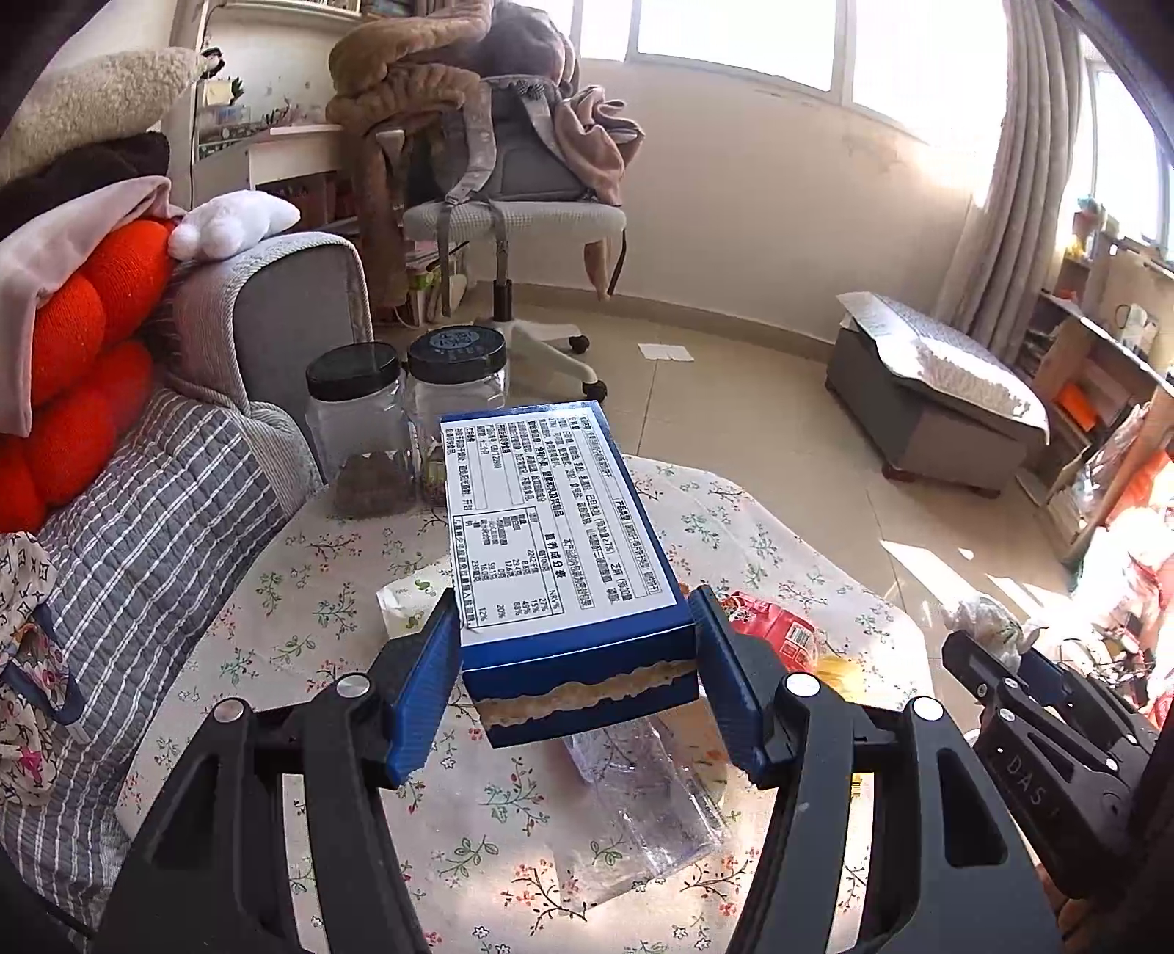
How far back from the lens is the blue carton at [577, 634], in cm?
The camera is 10.2 cm from the blue carton at [577, 634].
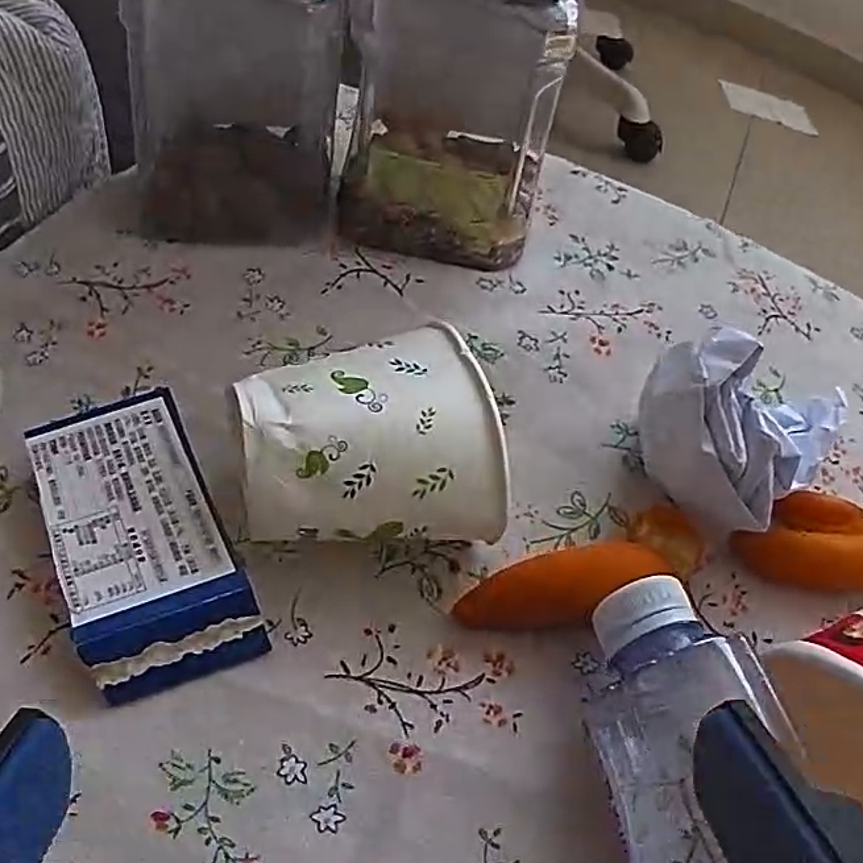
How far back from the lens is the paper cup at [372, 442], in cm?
The camera is 24.5 cm from the paper cup at [372, 442].
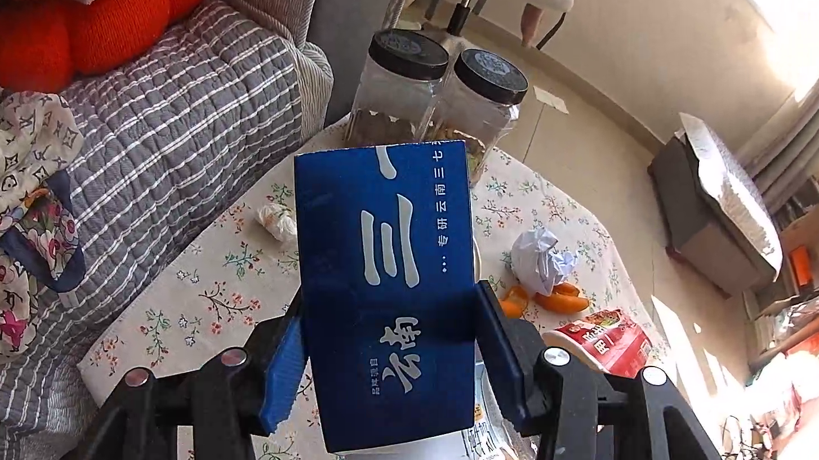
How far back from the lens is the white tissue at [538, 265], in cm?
The camera is 35.5 cm from the white tissue at [538, 265].
